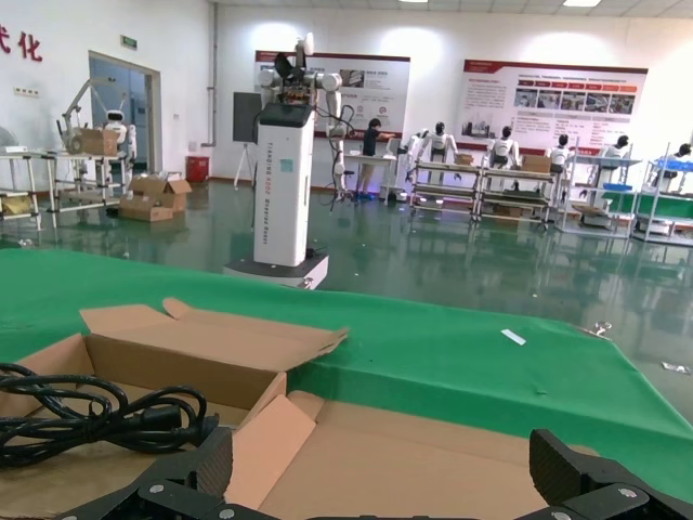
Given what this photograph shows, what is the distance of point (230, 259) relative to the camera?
3.511 m

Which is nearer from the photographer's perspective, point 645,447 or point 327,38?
point 645,447

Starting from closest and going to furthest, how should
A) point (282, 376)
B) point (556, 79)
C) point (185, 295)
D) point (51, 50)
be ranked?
1. point (282, 376)
2. point (185, 295)
3. point (51, 50)
4. point (556, 79)

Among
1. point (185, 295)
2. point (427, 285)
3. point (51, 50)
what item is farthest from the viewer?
point (51, 50)

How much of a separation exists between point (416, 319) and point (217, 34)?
23.902 feet

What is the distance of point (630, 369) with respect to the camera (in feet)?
1.916

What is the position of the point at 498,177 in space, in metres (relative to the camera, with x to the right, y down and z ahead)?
(2.052, -1.170, 5.800)

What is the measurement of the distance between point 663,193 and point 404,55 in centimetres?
383.3

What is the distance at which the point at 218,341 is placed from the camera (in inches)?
21.33

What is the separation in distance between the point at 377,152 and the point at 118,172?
11.551 feet

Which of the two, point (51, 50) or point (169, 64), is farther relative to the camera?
point (169, 64)

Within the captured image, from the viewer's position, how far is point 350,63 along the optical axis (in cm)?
622.9

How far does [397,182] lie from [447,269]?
2894 millimetres

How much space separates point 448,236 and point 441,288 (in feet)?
5.620

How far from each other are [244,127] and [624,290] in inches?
211.14

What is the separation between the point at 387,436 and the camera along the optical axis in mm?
426

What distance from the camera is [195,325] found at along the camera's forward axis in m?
0.620

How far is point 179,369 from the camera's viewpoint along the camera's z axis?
0.465 m

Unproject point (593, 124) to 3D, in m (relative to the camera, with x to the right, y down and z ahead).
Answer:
(3.430, -1.938, 5.880)

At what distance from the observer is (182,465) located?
12.3 centimetres

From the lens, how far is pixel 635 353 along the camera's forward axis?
2.408 meters

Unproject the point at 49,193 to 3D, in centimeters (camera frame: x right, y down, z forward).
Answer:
(-327.2, -75.5, 458.3)
